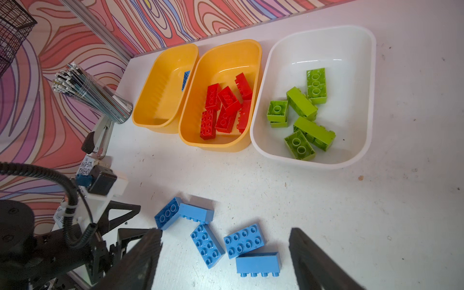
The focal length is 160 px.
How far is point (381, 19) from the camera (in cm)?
32.7
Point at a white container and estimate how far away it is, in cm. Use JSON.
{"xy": [339, 48], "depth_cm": 31.0}
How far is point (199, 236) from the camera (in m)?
0.301
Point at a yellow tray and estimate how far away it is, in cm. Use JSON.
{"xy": [160, 103], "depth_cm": 51.1}
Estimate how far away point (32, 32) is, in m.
0.500
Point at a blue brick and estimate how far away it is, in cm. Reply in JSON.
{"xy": [247, 240], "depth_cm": 26.7}
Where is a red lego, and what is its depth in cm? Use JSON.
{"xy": [231, 104], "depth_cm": 33.6}
